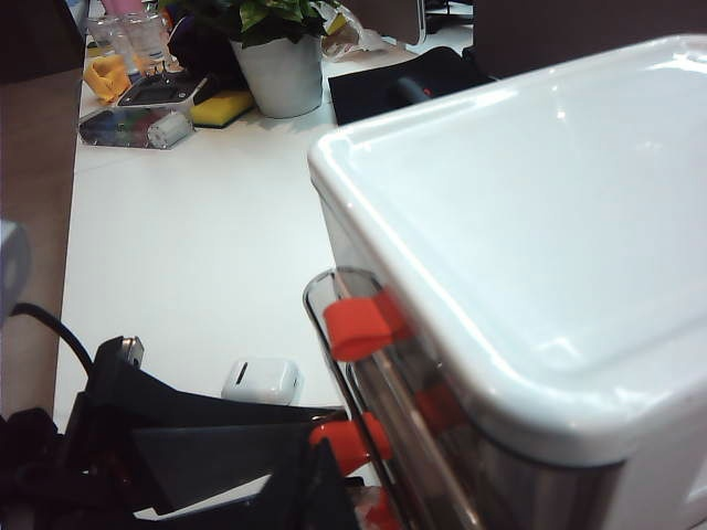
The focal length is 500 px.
Q: Given the potted plant at <285, 71> and the white earphone case at <262, 379>, return the one farther from the camera.
A: I'd go with the potted plant.
Q: does the spot at <156, 99> sit further than 200 centimetres away from the lens
A: no
Q: Distance between the white earphone case at <262, 379> and the potted plant at <285, 71> please
A: ~54.2 centimetres
Q: Distance between the spot at <675, 495> and the spot at <668, 438> please
A: approx 2.6 centimetres
Q: What's farther from the viewpoint: the spot at <668, 438> or the spot at <676, 94>?
A: The more distant is the spot at <676, 94>.
